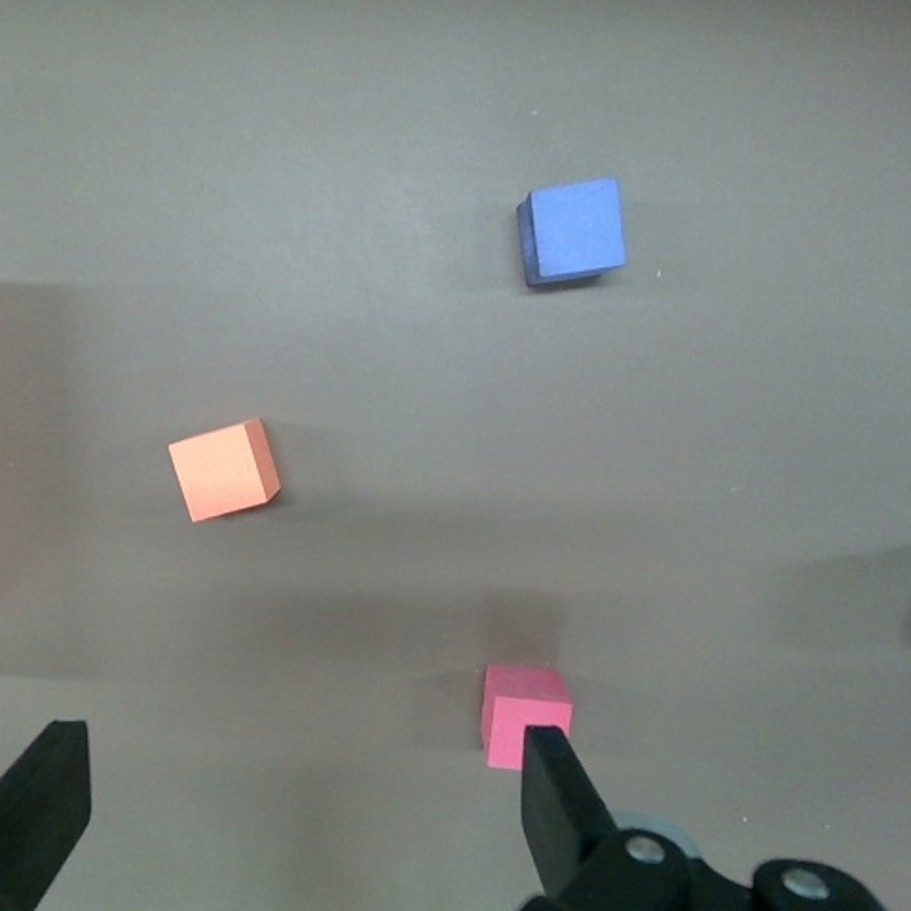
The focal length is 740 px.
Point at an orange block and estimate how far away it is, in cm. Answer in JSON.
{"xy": [224, 465], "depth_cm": 53.7}
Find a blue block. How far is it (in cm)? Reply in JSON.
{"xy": [570, 226], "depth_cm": 49.6}
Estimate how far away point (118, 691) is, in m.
0.635
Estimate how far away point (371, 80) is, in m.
0.546
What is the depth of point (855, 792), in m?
0.606
